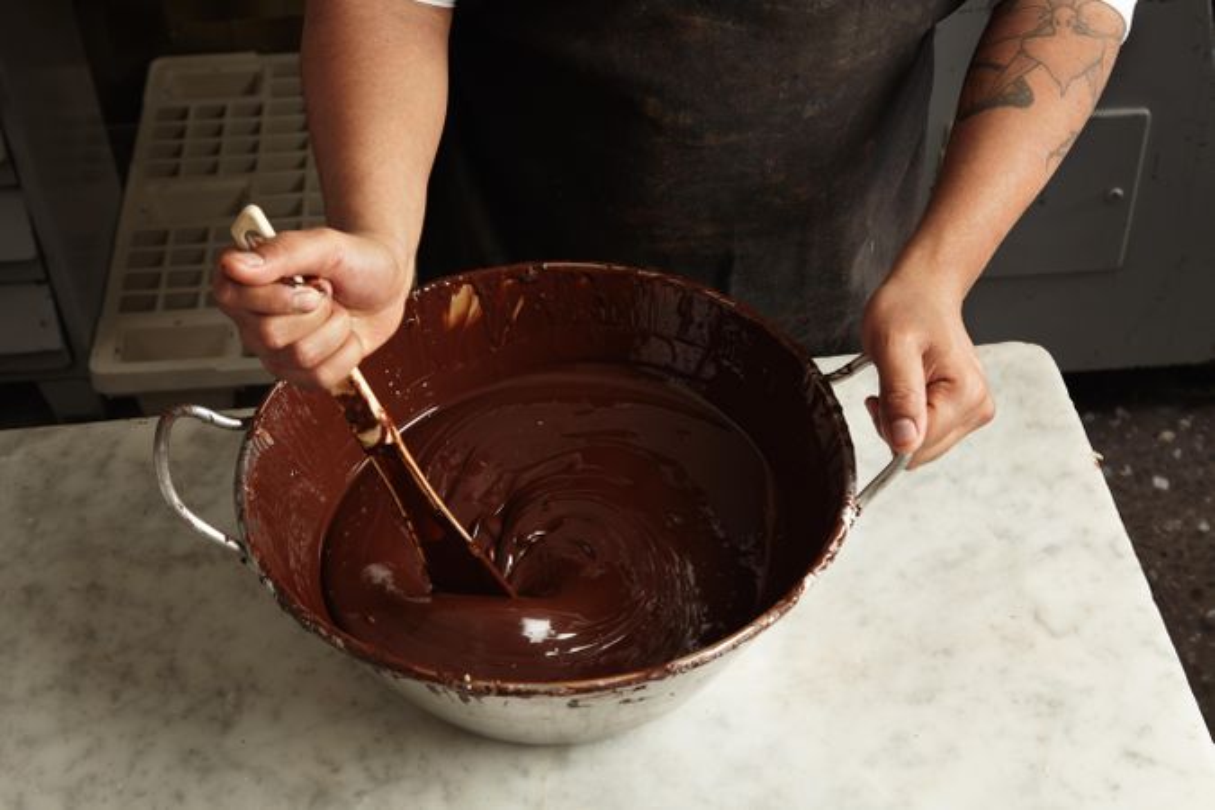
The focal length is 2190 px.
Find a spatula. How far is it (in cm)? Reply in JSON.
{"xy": [398, 468], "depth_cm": 138.4}
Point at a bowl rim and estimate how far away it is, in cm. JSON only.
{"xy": [596, 683], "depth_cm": 123.4}
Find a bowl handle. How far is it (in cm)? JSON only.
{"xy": [893, 463], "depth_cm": 134.6}
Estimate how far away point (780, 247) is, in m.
1.762
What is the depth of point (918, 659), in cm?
143.4
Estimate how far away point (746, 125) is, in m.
1.639
